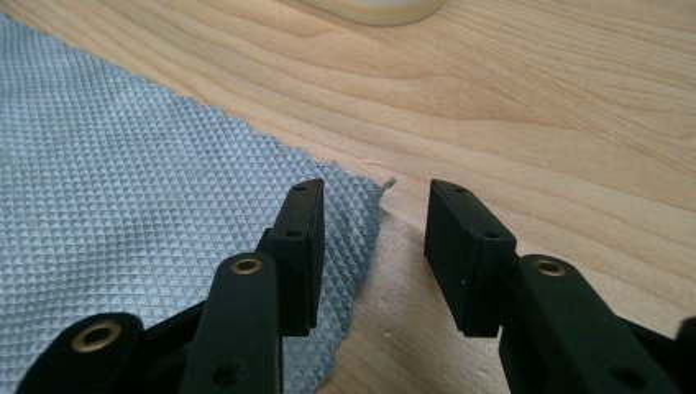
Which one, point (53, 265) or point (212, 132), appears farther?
point (212, 132)

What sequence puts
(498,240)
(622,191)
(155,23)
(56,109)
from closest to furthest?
(498,240) < (622,191) < (56,109) < (155,23)

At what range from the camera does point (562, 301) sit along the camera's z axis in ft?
0.191

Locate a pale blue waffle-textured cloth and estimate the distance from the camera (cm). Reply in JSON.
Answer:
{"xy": [123, 179], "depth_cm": 12.5}

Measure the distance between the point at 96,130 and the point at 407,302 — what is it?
0.131 metres

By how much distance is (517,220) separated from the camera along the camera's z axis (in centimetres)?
11.5

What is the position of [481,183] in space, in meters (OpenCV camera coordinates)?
(0.046, -0.005, 0.122)

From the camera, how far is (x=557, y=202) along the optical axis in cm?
11.8

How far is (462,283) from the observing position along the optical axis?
0.074 meters

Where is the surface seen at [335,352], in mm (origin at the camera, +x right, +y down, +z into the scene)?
(-3, 42, 96)

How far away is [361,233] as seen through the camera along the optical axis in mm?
112

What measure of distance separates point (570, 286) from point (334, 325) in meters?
0.060

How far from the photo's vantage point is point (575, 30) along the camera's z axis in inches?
6.39

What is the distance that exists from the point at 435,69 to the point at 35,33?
185mm

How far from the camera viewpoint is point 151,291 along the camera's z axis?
0.104m

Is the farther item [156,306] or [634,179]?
[634,179]

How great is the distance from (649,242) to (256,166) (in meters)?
0.129

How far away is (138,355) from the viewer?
54mm

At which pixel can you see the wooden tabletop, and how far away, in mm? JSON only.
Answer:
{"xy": [575, 123], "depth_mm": 135}
